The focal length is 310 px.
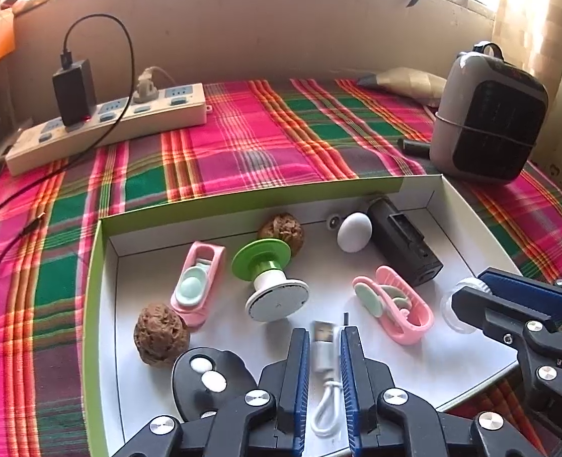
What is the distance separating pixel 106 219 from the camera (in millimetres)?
161

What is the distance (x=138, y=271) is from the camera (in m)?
0.176

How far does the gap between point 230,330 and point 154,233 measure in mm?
76

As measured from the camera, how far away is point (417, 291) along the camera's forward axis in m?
0.177

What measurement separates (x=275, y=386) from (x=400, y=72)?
0.486 meters

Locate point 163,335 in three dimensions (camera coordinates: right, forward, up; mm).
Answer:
(-52, 123, -45)

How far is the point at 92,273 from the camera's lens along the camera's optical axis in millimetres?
136

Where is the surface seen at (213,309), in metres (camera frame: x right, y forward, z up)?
(-0.038, 0.162, -0.043)

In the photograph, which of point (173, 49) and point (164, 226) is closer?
point (164, 226)

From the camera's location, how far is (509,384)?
0.427 ft

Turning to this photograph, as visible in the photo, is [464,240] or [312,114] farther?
[312,114]

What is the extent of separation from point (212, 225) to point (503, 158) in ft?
0.892

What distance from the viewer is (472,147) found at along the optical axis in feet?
0.789

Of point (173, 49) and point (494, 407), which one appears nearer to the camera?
point (494, 407)

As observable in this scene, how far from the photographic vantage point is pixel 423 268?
6.54 inches

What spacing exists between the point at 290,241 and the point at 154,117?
22.1 cm

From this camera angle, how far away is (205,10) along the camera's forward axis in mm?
373
